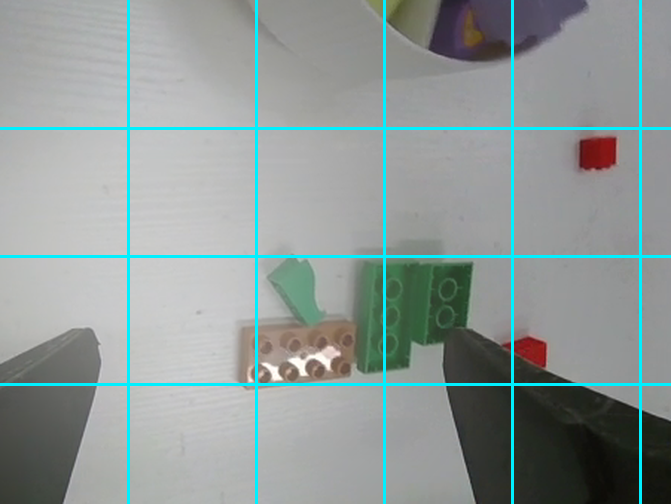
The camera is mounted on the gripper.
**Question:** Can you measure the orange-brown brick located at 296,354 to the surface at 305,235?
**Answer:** around 2.5 inches

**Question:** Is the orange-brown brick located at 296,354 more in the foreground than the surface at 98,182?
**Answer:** nope

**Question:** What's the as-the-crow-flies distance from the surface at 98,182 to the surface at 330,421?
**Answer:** around 7.2 inches

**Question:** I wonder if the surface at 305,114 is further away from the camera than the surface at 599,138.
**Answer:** nope

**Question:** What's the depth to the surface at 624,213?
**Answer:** around 17.2 inches

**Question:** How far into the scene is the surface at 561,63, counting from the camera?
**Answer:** around 15.0 inches

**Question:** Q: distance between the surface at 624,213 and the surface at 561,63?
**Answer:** around 5.0 inches

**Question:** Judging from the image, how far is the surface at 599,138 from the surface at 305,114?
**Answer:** around 8.3 inches

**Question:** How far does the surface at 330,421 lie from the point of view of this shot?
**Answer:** around 13.1 inches

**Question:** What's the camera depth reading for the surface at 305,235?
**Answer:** around 12.1 inches

